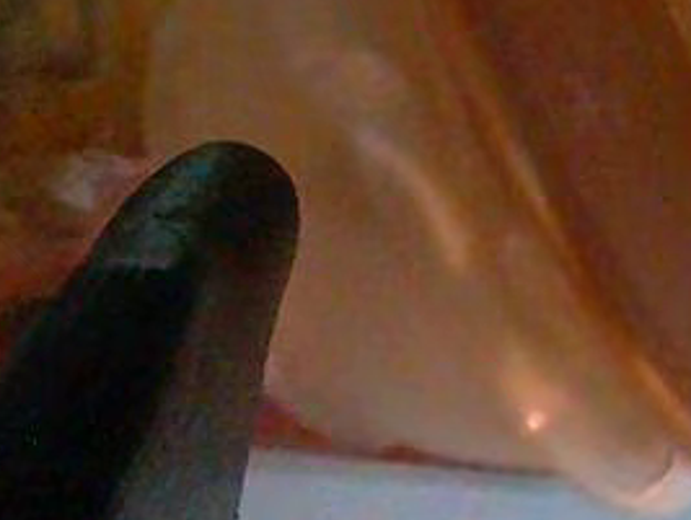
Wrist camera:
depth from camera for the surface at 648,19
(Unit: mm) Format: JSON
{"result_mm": 219}
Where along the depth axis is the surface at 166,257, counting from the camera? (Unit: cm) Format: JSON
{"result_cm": 8.1}
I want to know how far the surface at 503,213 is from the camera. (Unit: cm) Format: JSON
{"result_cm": 12.2}
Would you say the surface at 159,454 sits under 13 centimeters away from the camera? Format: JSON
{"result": true}
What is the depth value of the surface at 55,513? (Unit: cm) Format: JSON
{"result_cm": 6.5}
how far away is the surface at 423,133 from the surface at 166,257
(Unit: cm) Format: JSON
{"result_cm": 5.1}
